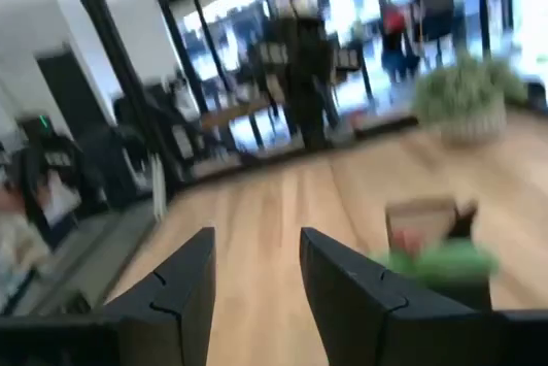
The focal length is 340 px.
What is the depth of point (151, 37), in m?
2.668
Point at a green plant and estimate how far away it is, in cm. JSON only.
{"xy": [459, 88], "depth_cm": 52.4}
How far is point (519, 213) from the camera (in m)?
0.369
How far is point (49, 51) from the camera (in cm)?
337.5
